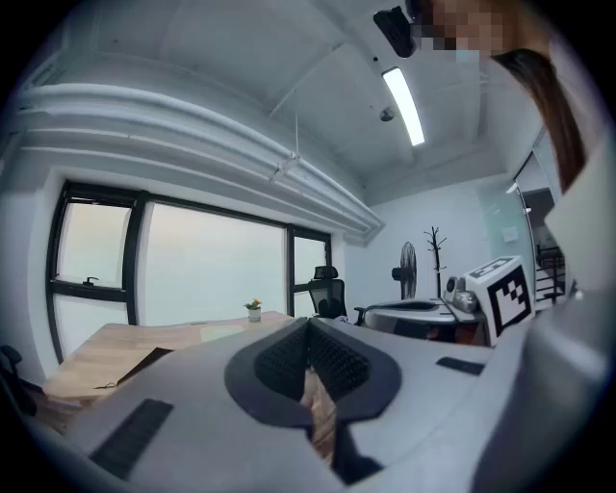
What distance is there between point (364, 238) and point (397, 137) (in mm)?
2178

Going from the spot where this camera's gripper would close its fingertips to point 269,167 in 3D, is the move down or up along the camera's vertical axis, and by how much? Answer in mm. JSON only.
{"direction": "up", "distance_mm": 751}

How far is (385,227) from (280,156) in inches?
106.08

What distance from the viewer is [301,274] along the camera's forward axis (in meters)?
2.12

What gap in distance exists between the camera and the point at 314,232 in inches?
94.34

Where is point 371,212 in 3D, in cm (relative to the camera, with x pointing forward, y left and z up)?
(228.4, -106.3, 55.9)

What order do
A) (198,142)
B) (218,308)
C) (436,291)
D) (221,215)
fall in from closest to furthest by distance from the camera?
1. (198,142)
2. (218,308)
3. (221,215)
4. (436,291)

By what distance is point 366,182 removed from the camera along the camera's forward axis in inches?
133.14

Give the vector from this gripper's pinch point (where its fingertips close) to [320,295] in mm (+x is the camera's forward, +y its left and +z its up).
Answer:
(1665, -151, -571)

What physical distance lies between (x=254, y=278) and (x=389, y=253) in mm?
2601

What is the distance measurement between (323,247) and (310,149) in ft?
5.55

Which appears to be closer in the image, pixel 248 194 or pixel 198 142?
pixel 198 142

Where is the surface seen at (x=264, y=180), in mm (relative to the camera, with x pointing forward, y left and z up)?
(1395, 445, 674)

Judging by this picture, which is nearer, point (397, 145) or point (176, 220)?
point (176, 220)

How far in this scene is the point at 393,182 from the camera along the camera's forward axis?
9.467ft

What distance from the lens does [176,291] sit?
104.6 centimetres

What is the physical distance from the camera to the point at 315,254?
7.886 feet

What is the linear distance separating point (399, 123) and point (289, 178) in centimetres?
218.3

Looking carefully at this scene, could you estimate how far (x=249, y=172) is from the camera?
4.118 feet

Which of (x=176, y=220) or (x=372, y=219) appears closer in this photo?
(x=176, y=220)

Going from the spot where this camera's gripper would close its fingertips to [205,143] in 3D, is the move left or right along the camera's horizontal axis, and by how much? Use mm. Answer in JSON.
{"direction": "left", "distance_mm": 742}

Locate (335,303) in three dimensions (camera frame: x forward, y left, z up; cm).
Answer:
(178.4, -36.2, -75.1)

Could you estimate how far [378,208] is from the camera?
3.09 m

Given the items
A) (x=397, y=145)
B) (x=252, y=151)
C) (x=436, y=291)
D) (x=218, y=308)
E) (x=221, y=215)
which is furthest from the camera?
(x=397, y=145)

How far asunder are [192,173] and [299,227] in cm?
151.8

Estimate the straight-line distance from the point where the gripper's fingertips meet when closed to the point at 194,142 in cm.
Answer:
129.3

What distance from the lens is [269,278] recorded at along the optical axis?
5.856 feet
